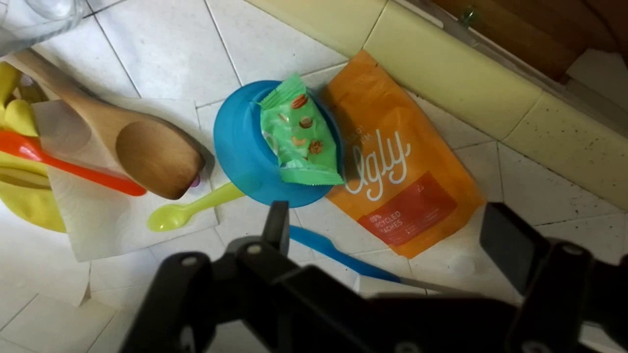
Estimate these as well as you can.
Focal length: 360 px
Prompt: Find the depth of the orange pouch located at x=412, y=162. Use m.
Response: Around 0.328m.

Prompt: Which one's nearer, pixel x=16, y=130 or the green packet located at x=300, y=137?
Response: The green packet located at x=300, y=137.

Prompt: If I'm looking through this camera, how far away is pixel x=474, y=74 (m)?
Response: Around 0.305m.

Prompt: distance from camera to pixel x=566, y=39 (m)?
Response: Around 1.101m.

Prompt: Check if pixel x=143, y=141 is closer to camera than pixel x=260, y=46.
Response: No.

